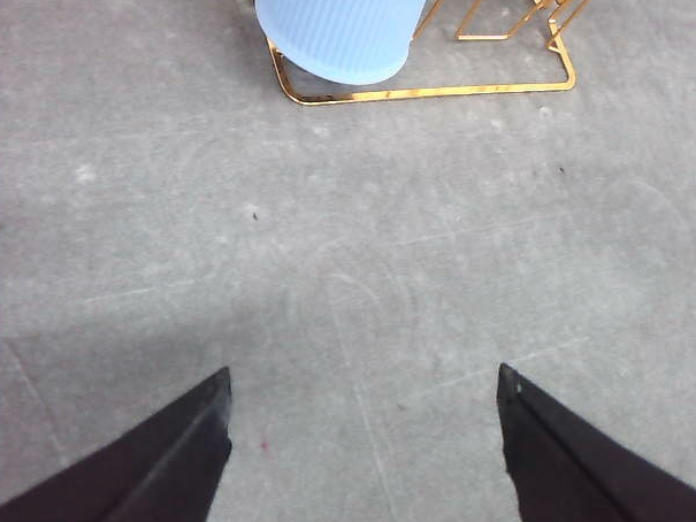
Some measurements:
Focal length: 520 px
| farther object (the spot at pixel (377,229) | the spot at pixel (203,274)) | spot at pixel (377,229) |
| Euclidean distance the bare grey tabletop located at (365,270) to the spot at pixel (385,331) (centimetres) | 3.5 |
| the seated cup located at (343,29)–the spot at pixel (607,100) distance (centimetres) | 25.8 |
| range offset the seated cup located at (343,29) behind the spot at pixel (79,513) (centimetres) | 17.4 |
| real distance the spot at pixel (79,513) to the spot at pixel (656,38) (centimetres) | 54.7 |
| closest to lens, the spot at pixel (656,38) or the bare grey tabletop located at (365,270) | bare grey tabletop located at (365,270) |
